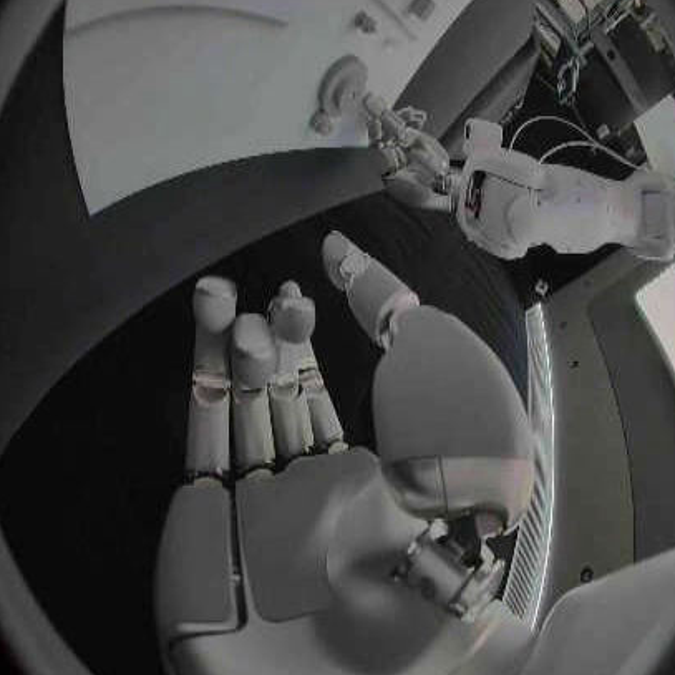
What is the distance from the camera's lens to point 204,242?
0.239 metres

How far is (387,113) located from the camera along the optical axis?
225mm

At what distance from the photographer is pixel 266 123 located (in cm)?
16.5

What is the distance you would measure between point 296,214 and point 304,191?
0.169ft

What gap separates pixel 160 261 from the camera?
0.637 ft

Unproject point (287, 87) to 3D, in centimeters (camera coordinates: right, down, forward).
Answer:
(-4.7, -17.5, 14.5)

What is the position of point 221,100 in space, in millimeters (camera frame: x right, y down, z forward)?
(-89, -139, 116)

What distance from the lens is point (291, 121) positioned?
7.26 inches

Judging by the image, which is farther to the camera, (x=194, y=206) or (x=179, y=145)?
(x=194, y=206)

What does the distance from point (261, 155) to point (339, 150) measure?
0.487ft

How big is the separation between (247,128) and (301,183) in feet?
0.507

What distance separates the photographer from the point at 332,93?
171 mm

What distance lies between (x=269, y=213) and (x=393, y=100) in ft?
0.795

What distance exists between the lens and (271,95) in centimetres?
14.3

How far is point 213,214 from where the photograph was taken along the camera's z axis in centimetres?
21.6

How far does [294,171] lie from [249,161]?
87 mm

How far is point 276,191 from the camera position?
0.276 m

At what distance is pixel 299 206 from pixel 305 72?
21.9cm

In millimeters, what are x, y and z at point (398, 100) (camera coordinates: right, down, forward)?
(98, -311, 275)
